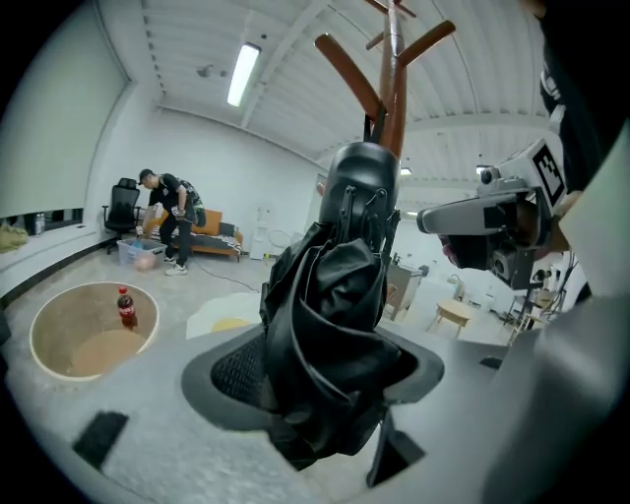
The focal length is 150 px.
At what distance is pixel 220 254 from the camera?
107.63 inches

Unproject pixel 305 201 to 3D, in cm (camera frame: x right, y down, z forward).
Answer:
(-25.5, -128.8, 380.1)

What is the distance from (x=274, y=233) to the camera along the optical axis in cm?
351.8

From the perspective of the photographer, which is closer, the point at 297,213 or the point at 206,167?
the point at 206,167

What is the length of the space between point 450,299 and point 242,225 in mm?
4159

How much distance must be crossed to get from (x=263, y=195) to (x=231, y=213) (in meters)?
0.803

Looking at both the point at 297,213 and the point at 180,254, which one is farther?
the point at 297,213

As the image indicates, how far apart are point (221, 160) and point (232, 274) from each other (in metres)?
2.321

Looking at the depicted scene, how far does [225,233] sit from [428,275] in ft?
22.143

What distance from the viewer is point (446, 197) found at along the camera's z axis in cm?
327.1

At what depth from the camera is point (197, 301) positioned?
119.4 centimetres

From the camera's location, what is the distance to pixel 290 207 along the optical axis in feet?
11.835

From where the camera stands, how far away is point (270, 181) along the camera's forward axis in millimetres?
3166

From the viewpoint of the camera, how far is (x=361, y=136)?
7.644 ft

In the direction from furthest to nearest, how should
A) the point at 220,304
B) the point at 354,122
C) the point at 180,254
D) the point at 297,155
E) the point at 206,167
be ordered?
the point at 297,155 > the point at 206,167 > the point at 354,122 > the point at 180,254 > the point at 220,304

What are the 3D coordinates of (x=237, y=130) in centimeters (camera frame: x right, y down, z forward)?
(-165.2, -255.4, 244.2)

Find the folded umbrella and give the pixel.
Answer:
[335,294]

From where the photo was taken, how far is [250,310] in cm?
104.9
